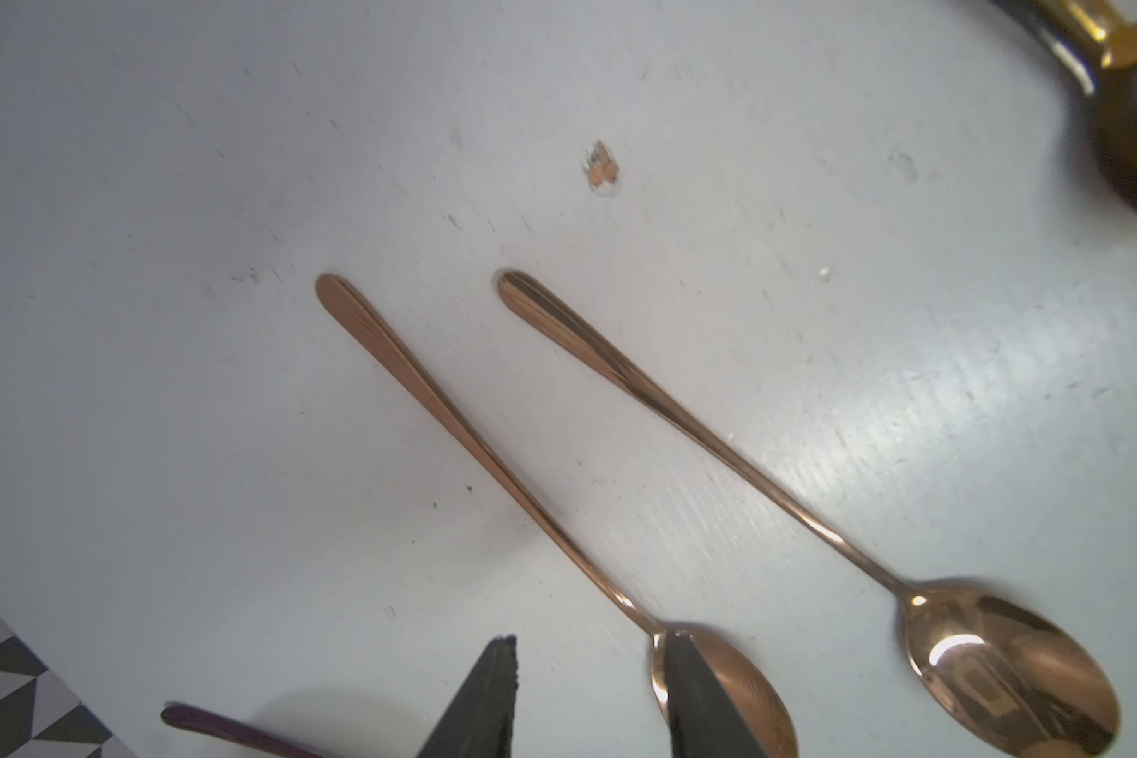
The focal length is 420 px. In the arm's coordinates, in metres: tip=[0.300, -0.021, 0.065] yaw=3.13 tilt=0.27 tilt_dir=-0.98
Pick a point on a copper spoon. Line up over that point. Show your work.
Copper spoon: pixel (1009, 674)
Spot straight below the gripper: (590, 521)
Gap right in the picture ≈ 0.121 m
Gap up in the picture ≈ -0.028 m
Picture right, in the arm's axes = (cos(yaw), sin(yaw)) = (cos(3.13), sin(3.13)) = (-1.000, 0.012)
Picture up, in the arm's axes = (-sin(yaw), cos(yaw)) = (-0.012, -1.000)
Move = gap right * picture right + gap up * picture up = 0.121 * (-1.000, 0.012) + (-0.028) * (-0.012, -1.000) = (-0.121, 0.029) m
Goal = tip + move = (0.300, -0.021) + (-0.121, 0.029) = (0.179, 0.008) m
Length of the move = sqrt((-0.121)^2 + 0.029^2) = 0.124 m
Already lined up (within 0.02 m)? 0.124 >= 0.02, so no
